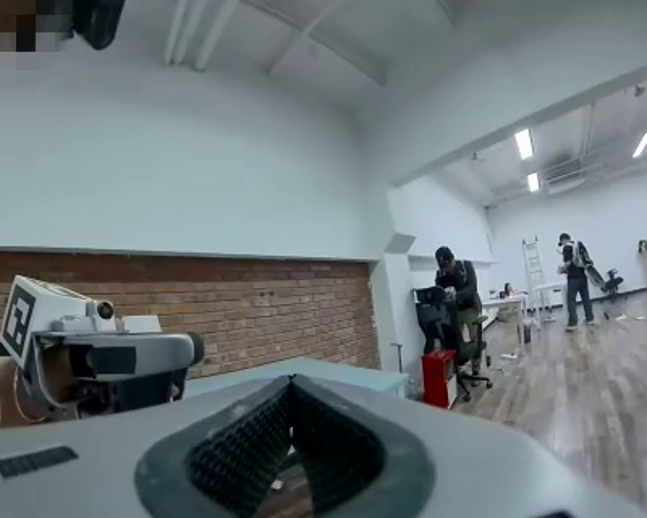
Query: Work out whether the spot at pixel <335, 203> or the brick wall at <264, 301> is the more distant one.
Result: the spot at pixel <335, 203>
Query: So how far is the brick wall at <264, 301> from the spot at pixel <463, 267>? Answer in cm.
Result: about 203 cm
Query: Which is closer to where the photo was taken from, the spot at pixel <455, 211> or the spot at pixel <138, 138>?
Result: the spot at pixel <138, 138>
